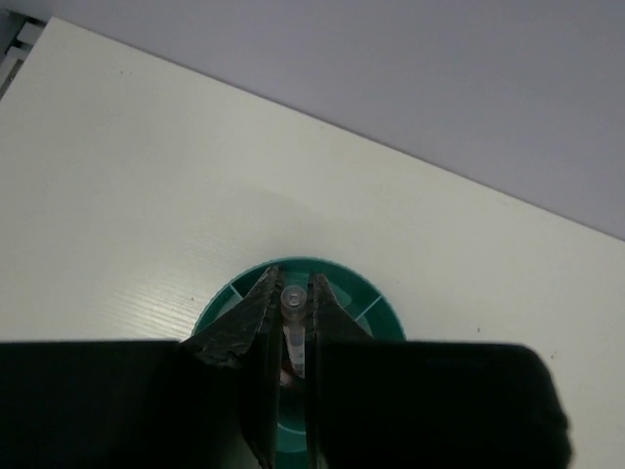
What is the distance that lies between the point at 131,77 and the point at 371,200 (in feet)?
0.858

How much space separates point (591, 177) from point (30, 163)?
49.7 centimetres

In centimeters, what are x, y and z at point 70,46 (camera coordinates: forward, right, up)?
(36.5, -23.2, 18.4)

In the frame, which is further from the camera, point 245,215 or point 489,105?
point 245,215

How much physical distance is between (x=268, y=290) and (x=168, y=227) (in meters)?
0.254

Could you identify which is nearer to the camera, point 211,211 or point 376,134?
point 211,211

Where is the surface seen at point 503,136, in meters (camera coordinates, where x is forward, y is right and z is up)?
(0.324, 0.162, 0.086)

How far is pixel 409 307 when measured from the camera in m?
0.363

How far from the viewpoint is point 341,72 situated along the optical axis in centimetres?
31.5

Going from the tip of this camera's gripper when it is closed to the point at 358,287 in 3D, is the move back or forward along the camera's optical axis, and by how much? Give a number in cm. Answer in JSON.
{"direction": "forward", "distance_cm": 11.9}

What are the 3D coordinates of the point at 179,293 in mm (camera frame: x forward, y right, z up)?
(334, -116, -49)

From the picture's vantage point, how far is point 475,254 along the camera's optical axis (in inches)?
15.10

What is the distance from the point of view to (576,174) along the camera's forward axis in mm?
339

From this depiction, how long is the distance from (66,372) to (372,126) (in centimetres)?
37.2

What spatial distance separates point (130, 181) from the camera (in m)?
0.347

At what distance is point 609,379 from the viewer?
378mm

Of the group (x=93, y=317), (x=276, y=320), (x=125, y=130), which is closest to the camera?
(x=276, y=320)

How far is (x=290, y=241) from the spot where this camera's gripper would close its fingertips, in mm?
210

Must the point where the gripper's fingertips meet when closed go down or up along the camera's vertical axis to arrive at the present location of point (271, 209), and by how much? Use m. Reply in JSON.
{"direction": "up", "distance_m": 0.043}

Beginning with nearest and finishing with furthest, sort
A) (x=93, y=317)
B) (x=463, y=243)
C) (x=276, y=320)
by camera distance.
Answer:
(x=276, y=320), (x=93, y=317), (x=463, y=243)

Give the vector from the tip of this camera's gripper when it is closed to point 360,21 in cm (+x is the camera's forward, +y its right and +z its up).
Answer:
(11.0, 3.9, 16.5)

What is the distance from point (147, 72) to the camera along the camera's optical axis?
371mm

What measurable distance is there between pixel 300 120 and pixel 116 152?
17.6cm

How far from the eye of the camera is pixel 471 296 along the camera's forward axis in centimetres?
37.4

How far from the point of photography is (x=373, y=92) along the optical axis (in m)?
0.325

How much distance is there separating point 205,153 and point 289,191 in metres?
0.087

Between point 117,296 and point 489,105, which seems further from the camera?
point 117,296
